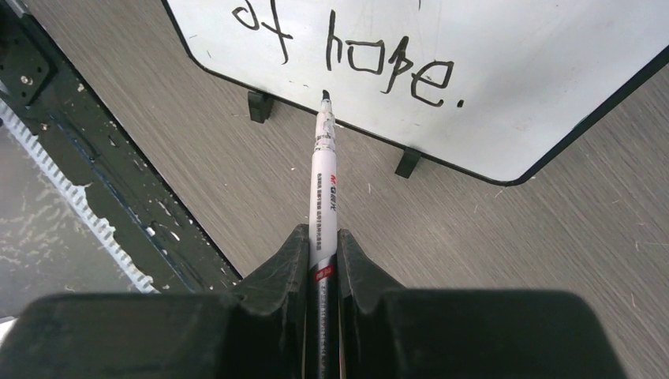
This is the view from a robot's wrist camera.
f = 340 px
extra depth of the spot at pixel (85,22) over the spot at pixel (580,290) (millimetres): 73
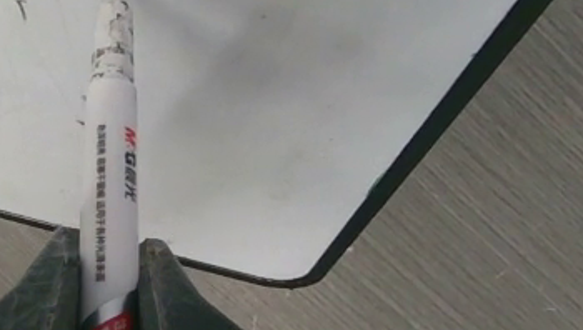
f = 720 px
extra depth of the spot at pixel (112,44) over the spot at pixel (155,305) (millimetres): 39
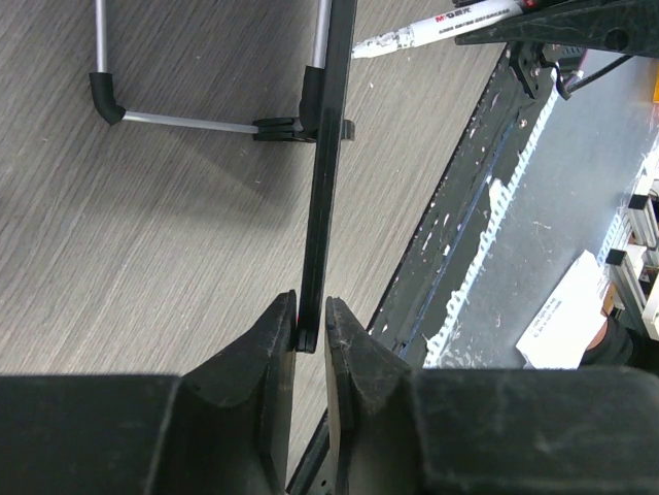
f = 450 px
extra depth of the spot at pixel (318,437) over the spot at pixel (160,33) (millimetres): 160
